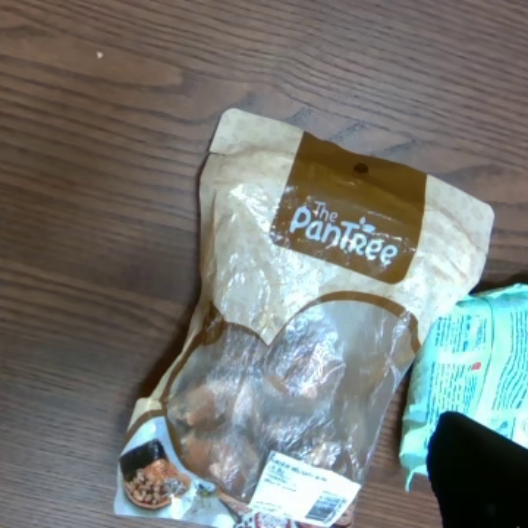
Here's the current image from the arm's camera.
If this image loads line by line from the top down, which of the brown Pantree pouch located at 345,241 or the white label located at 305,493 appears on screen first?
The brown Pantree pouch

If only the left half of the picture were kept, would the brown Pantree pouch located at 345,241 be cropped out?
Yes

